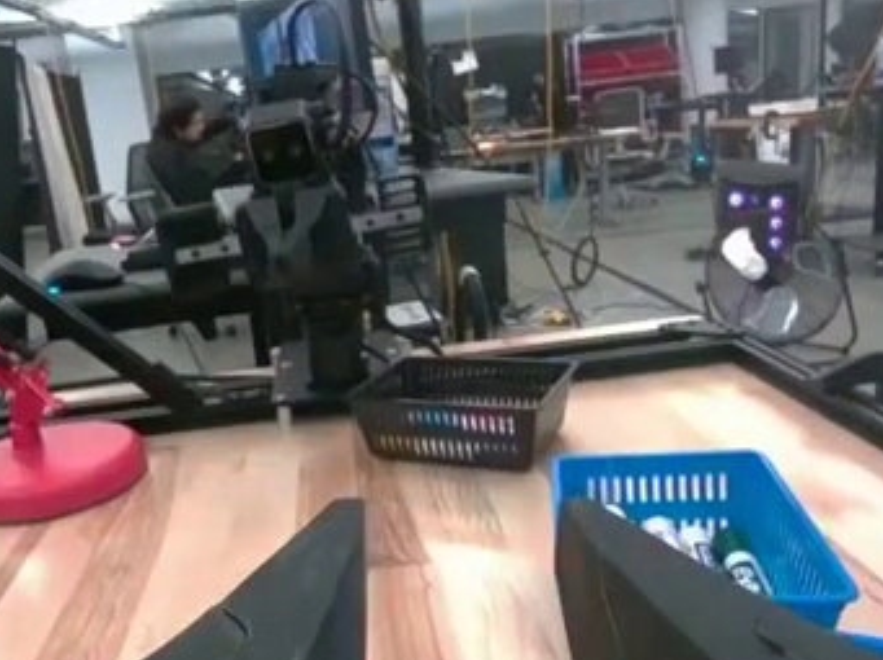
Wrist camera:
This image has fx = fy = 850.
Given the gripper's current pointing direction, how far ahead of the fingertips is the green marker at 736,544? The along-axis distance from the fingertips to the green marker at 736,544 works out to 28.7 cm.
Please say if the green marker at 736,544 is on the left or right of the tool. With respect to the fingers, the green marker at 736,544 is located on the right.
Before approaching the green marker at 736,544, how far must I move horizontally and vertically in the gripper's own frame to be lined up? The alignment correction needed for the green marker at 736,544 in the gripper frame is 17.4 cm to the right and 17.7 cm down.
